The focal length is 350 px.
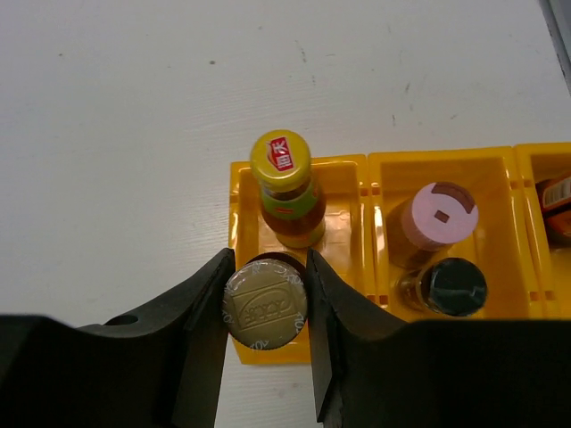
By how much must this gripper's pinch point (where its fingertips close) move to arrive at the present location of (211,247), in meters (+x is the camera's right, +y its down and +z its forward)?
(-0.073, 0.014, 0.228)

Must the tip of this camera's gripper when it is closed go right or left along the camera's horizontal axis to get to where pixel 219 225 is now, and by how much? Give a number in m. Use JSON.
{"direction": "left", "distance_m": 0.065}

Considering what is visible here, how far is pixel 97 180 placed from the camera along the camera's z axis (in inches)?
16.09

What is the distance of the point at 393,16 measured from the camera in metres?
0.414

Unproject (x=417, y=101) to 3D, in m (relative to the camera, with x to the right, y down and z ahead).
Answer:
(0.148, -0.132, 0.388)

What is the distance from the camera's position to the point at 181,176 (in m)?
0.399

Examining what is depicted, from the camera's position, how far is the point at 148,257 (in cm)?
38.2

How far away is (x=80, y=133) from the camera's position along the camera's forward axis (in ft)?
1.393

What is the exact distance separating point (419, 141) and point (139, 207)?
1.050 ft

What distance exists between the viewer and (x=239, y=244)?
0.980 ft

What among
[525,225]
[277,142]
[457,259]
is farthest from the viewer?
[525,225]

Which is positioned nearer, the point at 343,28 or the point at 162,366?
the point at 162,366

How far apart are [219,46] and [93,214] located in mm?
253

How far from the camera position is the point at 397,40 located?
407mm

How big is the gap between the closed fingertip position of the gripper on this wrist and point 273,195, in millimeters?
66

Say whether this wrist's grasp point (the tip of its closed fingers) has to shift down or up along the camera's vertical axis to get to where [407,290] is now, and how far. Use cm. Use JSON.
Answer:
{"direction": "down", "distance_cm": 4.6}

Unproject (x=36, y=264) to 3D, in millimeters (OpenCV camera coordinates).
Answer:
(-285, 51, 394)

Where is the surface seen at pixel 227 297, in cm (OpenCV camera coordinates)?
(-2.0, 2.6, 11.6)

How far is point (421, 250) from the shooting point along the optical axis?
27.7 centimetres

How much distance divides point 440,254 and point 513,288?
69 millimetres

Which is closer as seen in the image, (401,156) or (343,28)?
(401,156)

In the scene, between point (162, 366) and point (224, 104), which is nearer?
point (162, 366)

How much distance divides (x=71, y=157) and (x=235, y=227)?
260 millimetres

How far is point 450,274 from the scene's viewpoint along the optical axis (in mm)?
243

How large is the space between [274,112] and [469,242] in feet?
0.826

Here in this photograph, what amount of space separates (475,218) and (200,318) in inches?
8.87

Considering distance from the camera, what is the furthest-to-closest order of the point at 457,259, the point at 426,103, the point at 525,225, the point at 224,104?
the point at 224,104, the point at 426,103, the point at 525,225, the point at 457,259
